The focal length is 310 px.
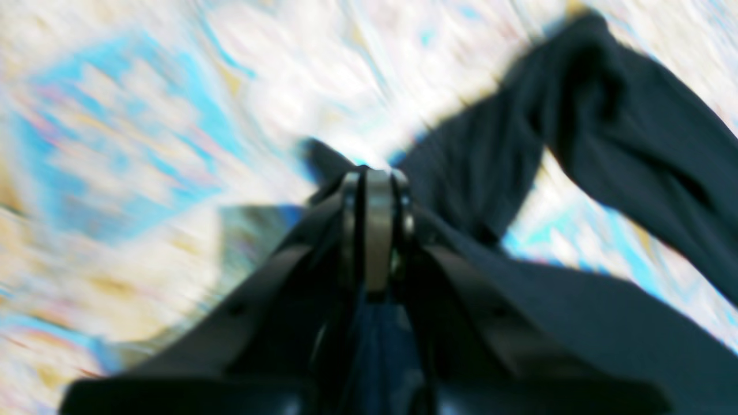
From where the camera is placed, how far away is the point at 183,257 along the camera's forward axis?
0.488ft

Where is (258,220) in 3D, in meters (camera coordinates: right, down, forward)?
(-0.058, 0.005, 0.156)

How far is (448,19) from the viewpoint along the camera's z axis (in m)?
0.189

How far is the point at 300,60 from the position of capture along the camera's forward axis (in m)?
0.172

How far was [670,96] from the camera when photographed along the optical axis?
209 millimetres

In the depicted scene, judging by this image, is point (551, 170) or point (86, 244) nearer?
point (86, 244)

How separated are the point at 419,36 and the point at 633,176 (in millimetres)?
156

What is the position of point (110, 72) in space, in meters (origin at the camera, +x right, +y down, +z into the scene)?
(-0.134, -0.070, 0.156)

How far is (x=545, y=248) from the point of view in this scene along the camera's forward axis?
174 mm

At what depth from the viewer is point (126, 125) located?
15.2cm

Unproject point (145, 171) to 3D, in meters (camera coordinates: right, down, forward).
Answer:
(-0.112, -0.019, 0.151)

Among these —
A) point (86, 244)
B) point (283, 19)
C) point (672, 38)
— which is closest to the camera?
point (86, 244)

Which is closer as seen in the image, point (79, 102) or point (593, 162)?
point (79, 102)

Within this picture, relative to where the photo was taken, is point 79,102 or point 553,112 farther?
point 553,112

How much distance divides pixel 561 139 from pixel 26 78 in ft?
0.944

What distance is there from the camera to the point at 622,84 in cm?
19.6

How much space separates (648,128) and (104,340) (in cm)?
32.5

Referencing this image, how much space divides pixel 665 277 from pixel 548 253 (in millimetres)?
77

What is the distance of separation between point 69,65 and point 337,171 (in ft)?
0.473

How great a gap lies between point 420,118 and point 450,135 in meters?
0.020

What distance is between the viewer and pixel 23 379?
0.132 metres

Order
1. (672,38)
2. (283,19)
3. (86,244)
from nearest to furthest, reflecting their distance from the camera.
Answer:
1. (86,244)
2. (283,19)
3. (672,38)

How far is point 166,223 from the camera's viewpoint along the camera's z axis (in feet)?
0.490
